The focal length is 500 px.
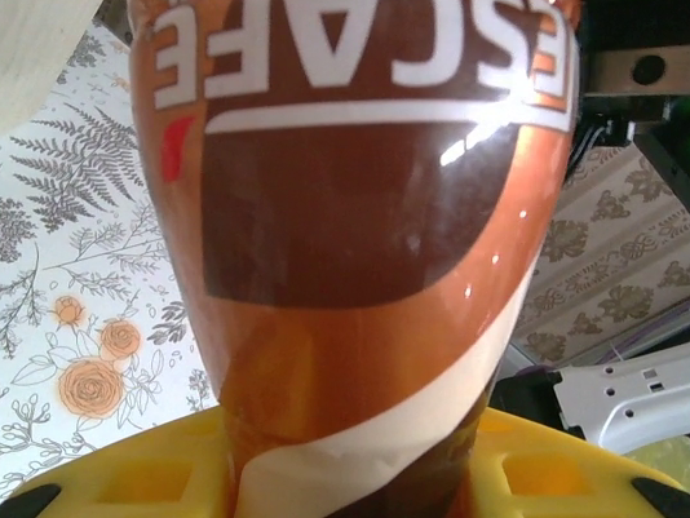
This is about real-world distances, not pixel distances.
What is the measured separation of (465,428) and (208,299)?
3.5cm

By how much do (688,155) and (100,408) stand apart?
334 millimetres

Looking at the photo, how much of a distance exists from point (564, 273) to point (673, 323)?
0.140 m

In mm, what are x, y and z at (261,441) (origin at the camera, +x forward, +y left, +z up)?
(61, 10, -22)

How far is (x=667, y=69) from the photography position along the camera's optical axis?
9.8cm

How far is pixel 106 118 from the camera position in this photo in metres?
0.457

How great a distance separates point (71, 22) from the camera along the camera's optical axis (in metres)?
0.323

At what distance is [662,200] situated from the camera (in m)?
0.587

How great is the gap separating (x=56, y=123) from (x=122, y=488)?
1.408ft

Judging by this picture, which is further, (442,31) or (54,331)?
(54,331)

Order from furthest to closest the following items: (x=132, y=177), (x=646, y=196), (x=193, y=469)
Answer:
1. (x=646, y=196)
2. (x=132, y=177)
3. (x=193, y=469)

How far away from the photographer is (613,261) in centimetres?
64.2

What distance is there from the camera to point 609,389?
0.376 metres

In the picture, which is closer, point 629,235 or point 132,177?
point 132,177

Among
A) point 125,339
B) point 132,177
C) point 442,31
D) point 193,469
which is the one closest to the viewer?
point 442,31

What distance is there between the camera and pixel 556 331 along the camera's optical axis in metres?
0.720

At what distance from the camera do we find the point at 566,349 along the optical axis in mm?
733

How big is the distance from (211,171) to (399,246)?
0.068 ft

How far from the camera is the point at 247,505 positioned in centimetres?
6.5

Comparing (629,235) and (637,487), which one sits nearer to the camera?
(637,487)

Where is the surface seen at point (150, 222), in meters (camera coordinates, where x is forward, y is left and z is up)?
(0.424, 0.166, 0.031)

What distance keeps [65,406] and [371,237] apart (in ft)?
1.037

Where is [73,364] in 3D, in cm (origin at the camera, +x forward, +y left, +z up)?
(31.6, 17.3, -6.7)
